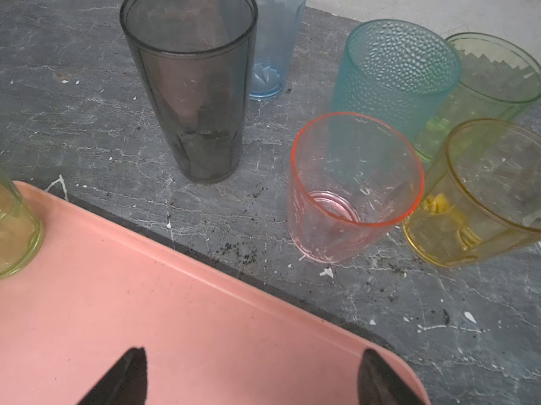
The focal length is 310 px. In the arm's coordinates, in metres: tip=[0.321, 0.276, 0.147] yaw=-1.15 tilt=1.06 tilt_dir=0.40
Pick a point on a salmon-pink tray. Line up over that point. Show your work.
Salmon-pink tray: at (251, 367)
Spot straight below the gripper: (241, 386)
Gap right in the picture ≈ 0.007 m
Gap up in the picture ≈ 0.010 m
Picture right, in the arm's axes = (cos(yaw), sin(yaw)) = (cos(-1.15), sin(-1.15)) = (0.408, -0.913)
Picture up, in the arm's axes = (-sin(yaw), cos(yaw)) = (0.913, 0.408)
Move = gap right * picture right + gap up * picture up = 0.007 * (0.408, -0.913) + 0.010 * (0.913, 0.408) = (0.012, -0.002) m
Target = tip + move = (0.321, 0.276) + (0.012, -0.002) = (0.333, 0.274) m
Length of the move = sqrt(0.012^2 + (-0.002)^2) = 0.012 m
Lined up before moving (within 0.02 m)? 0.012 < 0.02, so yes
